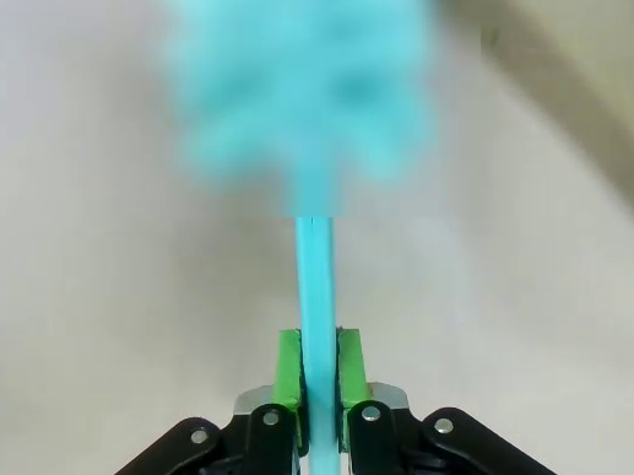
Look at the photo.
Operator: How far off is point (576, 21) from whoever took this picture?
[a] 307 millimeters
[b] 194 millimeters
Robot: b
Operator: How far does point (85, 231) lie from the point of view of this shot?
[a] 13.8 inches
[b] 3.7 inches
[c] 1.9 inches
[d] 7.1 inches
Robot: d
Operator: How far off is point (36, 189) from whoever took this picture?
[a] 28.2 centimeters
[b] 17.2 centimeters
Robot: b
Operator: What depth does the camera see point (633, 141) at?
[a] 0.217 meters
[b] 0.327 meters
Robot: a
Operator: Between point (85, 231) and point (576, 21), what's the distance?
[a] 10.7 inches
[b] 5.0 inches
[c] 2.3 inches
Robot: a
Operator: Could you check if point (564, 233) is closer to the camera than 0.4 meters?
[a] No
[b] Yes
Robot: b
